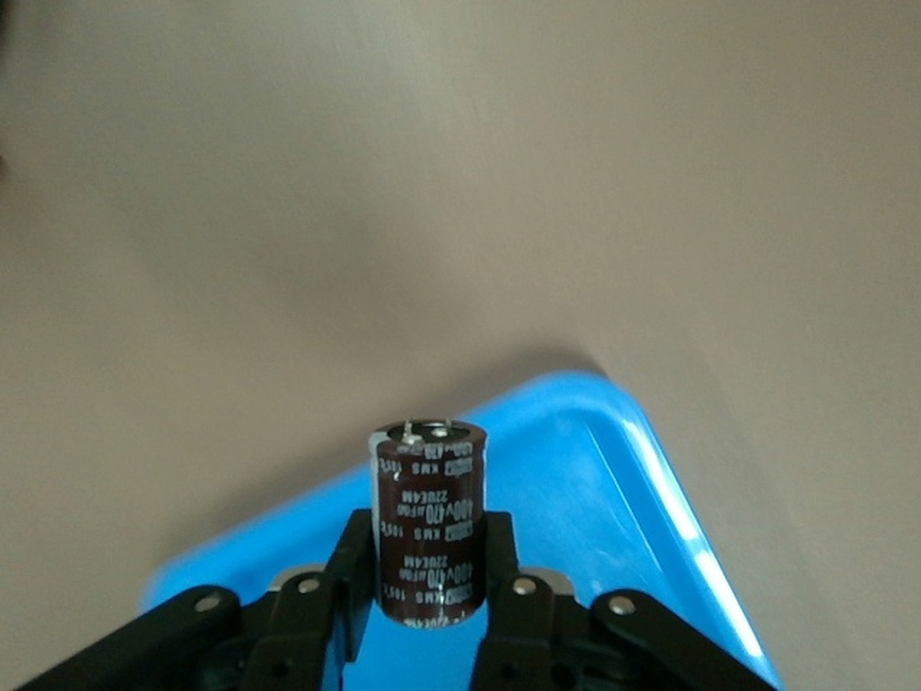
[request] What's the depth of the dark brown capacitor at x=428, y=504 in this frame? No need to be exact.
[reply] 13 centimetres
[request] How wide is the dark brown capacitor at x=428, y=504 from the gripper's point of view? No need to be exact.
[reply] 3 centimetres
[request] How long is the dark brown capacitor at x=428, y=504 from one end to the other? No need to be exact.
[reply] 5 centimetres
